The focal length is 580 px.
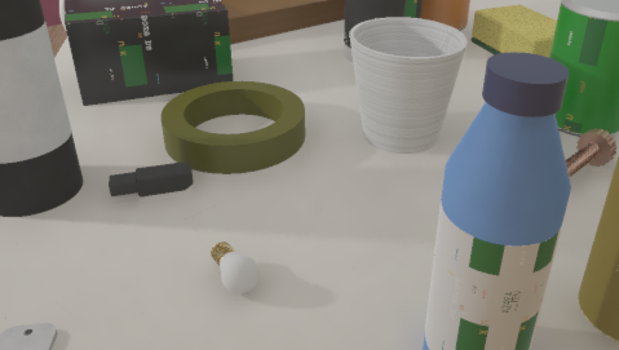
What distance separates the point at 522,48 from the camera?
578 millimetres

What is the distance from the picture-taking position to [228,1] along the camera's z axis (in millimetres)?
767

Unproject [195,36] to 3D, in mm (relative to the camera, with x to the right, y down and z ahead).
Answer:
(-99, -122, 521)

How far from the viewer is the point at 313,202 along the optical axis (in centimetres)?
40.2

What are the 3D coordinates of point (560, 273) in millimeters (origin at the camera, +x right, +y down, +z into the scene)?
(150, 59, 337)

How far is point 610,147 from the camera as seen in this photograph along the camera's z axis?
0.415 m

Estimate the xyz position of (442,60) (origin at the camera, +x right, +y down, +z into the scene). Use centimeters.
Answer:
(9.4, -8.1, 39.9)

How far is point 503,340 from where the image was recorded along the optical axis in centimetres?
24.6

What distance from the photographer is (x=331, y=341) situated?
0.303 metres

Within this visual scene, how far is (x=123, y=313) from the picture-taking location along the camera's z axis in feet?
1.069

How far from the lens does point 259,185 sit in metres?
0.420

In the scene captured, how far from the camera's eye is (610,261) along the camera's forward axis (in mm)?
275
